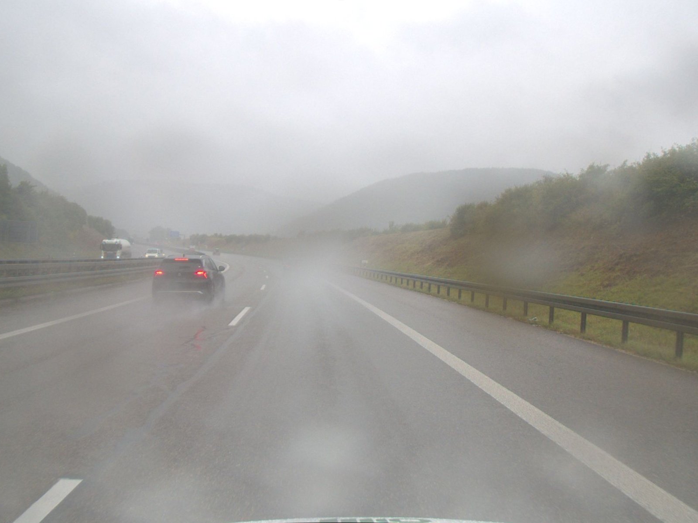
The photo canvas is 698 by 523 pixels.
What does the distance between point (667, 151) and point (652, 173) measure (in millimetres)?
1664

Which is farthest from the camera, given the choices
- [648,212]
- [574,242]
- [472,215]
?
[472,215]

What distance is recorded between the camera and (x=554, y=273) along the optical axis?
97.5ft

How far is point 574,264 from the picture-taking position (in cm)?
2942

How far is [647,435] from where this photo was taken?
6280 mm

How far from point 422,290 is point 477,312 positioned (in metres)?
13.6

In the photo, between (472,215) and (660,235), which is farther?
(472,215)

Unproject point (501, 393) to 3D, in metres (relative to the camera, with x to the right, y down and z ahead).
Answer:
(1.74, 1.45, 8.11)

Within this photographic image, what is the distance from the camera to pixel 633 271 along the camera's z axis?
23.5 m

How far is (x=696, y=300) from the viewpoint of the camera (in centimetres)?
1804

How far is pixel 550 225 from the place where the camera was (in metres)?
40.2

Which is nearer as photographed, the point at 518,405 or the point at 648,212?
the point at 518,405

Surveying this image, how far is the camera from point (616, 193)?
32892mm

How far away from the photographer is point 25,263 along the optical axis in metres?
29.6

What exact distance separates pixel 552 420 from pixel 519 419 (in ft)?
1.05

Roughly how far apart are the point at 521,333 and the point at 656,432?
8374 millimetres

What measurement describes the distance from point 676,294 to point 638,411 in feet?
43.7

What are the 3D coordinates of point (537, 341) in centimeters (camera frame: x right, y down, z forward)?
(353, 143, 1325)

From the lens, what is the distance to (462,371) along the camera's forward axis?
32.3ft

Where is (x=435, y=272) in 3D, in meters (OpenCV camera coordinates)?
(6.22, 0.72, 50.67)

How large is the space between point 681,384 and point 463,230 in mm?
52108

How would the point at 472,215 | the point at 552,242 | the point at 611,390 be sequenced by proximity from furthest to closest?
the point at 472,215, the point at 552,242, the point at 611,390

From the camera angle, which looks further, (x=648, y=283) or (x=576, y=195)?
(x=576, y=195)
